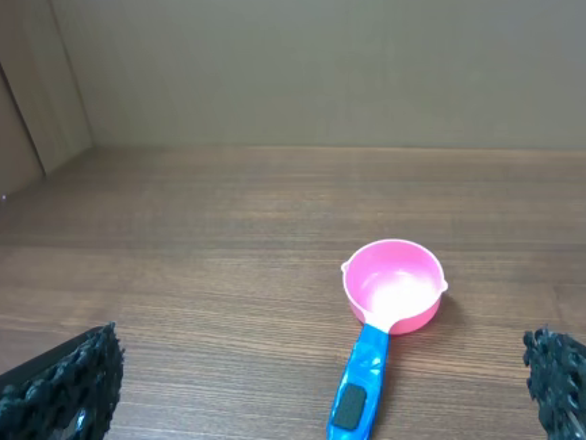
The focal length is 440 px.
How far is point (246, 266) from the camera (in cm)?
40.1
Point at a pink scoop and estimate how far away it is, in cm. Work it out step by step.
Position in the image: (395, 284)
Edges: (350, 301), (442, 268)
Size in pixels = sqrt((442 - 350)^2 + (301 - 268)^2) = 98 px
Physical size: about 7.2 cm
Depth = focal length * physical size / size in pixels = 440 * 7.2 / 98 = 32.3 cm
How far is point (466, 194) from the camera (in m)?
0.494
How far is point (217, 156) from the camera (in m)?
0.623
